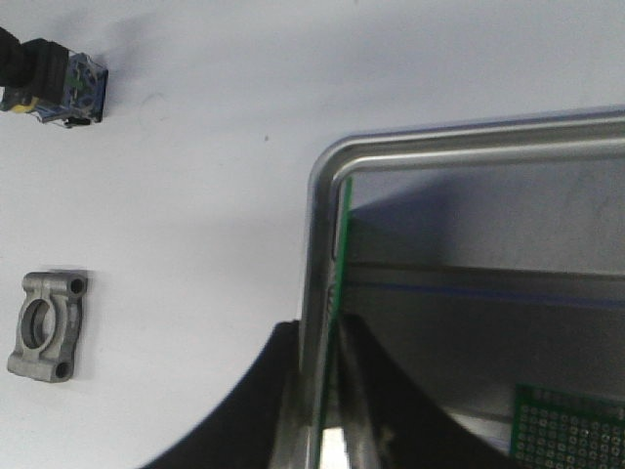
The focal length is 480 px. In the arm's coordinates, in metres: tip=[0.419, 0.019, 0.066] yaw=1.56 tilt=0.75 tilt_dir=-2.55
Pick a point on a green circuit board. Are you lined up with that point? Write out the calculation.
Green circuit board: pixel (562, 430)
Going straight down, the gripper lands at: (392, 348)
Error right in the picture ≈ 0.048 m
Error up in the picture ≈ -0.023 m
Picture right, in the arm's axes = (cos(yaw), sin(yaw)) = (cos(1.56), sin(1.56)) = (0.011, 1.000)
Picture up, in the arm's axes = (-sin(yaw), cos(yaw)) = (-1.000, 0.011)
Move = error right × picture right + error up × picture up = 0.048 × (0.011, 1.000) + (-0.023) × (-1.000, 0.011) = (0.024, 0.048) m
New position = tip + move = (0.419, 0.019) + (0.024, 0.048) = (0.443, 0.067) m
Length of the move = √(0.024² + 0.048²) = 0.054 m
Lined up (within 0.02 m)? 0.054 ≥ 0.02, so no
